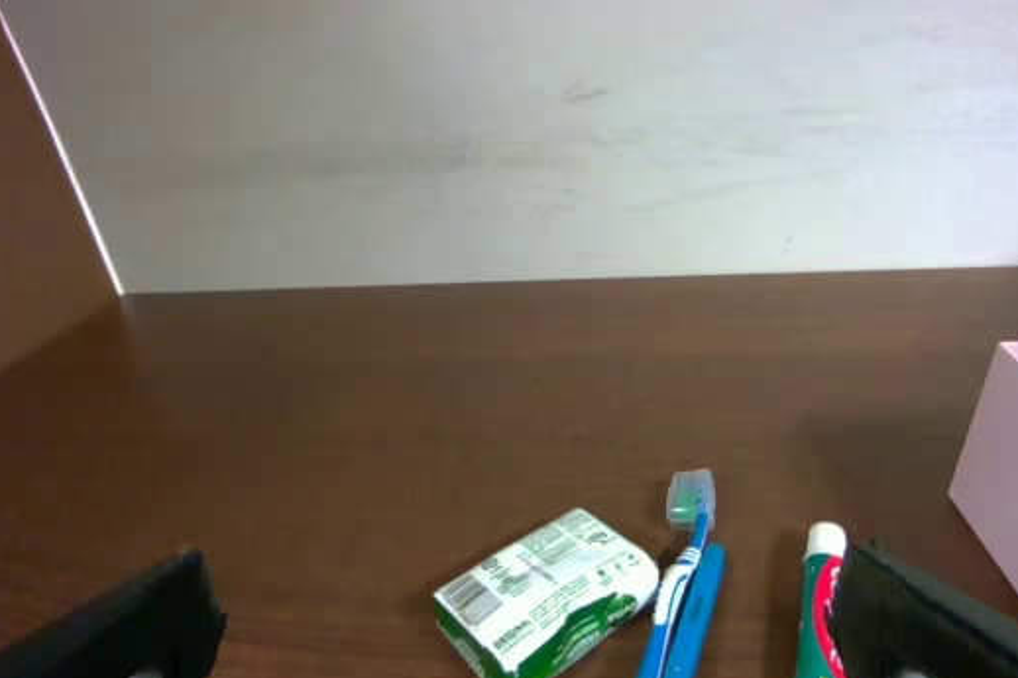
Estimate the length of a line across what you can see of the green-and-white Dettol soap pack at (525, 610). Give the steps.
True span: about 8.5 cm
Edges: (465, 657), (622, 536)
Apparent span = sqrt((622 - 465)^2 + (657 - 536)^2) = 198 px
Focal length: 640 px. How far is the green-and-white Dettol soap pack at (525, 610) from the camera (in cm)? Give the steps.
Distance = focal length * true span / apparent span = 640 * 8.5 / 198 = 27.5 cm
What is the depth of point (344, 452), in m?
0.415
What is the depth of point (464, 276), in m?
0.649
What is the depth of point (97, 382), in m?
0.533
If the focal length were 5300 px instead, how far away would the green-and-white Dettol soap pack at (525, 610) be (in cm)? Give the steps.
Distance = focal length * true span / apparent span = 5300 * 8.5 / 198 = 227.5 cm
